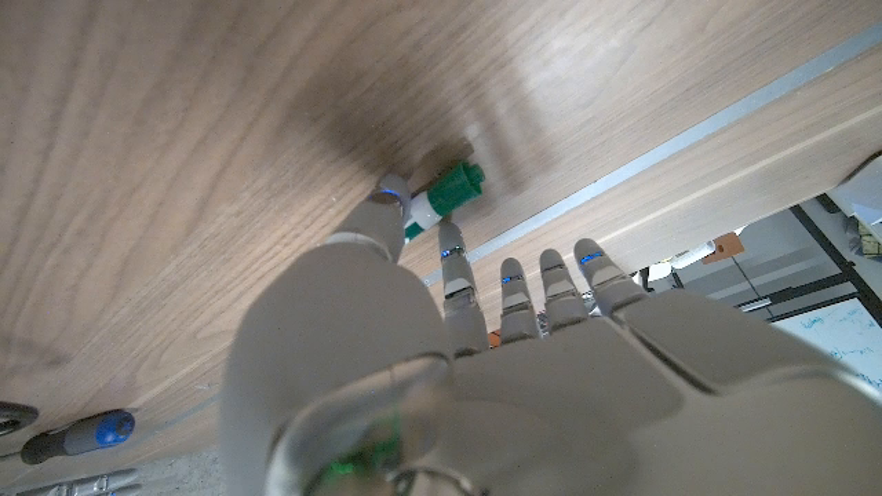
the green cap at pixel x=455, y=190 range from camera ... 0.147 m
the green cap at pixel x=455, y=190 end-to-end length ... 0.028 m
